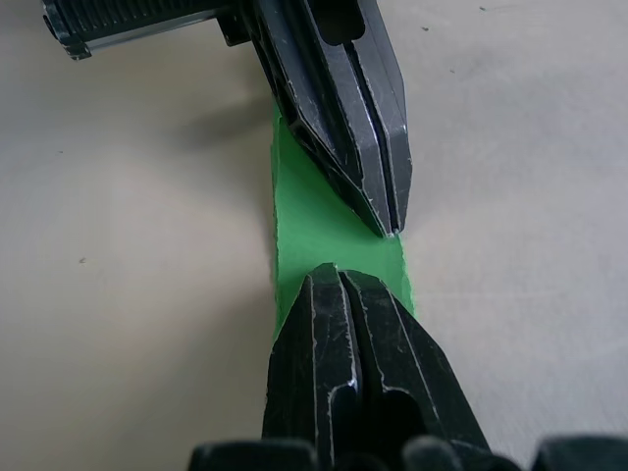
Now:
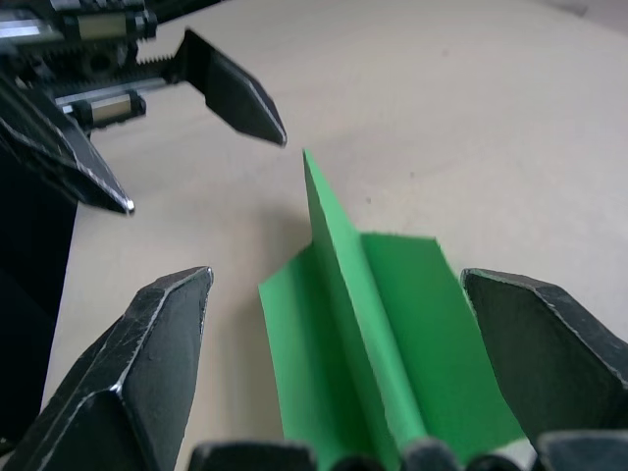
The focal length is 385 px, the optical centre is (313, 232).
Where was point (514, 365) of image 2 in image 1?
on the gripper
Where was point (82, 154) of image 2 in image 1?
moved
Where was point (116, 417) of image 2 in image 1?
on the gripper
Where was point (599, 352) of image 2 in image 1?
on the gripper
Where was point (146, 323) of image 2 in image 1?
on the gripper
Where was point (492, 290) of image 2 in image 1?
on the gripper
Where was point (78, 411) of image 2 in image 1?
on the gripper
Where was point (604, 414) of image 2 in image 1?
on the gripper
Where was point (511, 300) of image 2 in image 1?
on the gripper
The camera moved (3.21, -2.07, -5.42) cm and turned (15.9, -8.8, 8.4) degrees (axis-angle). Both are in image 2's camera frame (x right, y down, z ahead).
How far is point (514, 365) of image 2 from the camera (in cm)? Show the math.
Match in image 1: it moves with the camera, so can't triangulate
Depth by eye ≈ 7.9 cm
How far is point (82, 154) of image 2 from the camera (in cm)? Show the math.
Match in image 1: it moved, so can't triangulate
Depth by eye ≈ 11.2 cm
